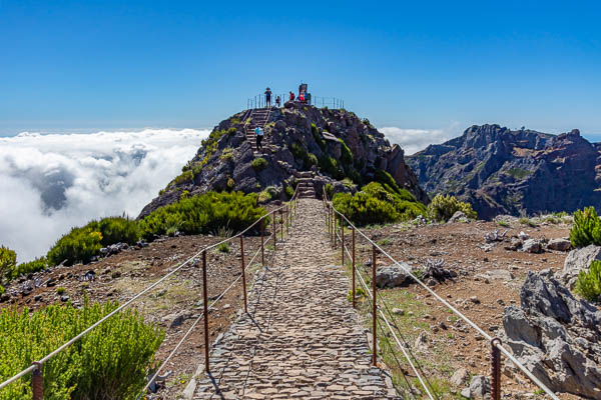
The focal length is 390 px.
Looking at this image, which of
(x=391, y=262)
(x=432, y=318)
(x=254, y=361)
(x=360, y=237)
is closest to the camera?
(x=254, y=361)

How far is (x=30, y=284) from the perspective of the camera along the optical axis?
34.3ft

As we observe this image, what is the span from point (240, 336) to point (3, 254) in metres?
11.0

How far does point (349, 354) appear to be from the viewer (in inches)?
211

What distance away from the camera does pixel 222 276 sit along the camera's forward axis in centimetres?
998

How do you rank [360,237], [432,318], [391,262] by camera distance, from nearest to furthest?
[432,318], [391,262], [360,237]

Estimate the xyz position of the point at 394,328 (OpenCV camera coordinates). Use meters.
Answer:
(1.50, 2.06, 6.32)

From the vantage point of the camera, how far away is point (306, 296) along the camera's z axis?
26.2ft

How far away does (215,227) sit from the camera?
51.0 feet

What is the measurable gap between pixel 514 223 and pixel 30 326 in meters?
15.1

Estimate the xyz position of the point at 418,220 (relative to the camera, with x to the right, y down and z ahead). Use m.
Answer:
(5.05, 0.88, 16.91)

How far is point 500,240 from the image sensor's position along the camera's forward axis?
452 inches

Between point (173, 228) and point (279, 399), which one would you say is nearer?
point (279, 399)

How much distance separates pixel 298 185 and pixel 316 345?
23483 millimetres

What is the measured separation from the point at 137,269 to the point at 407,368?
26.9 ft

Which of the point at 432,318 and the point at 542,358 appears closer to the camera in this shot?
the point at 542,358

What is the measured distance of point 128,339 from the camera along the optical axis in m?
3.94

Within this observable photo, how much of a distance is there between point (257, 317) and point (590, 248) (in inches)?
277

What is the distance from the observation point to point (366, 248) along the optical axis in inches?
480

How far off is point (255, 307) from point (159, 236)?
8672 millimetres

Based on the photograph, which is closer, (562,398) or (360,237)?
(562,398)

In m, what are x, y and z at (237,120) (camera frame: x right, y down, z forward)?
(-6.76, -8.60, 42.53)

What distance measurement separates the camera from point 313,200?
26453 mm
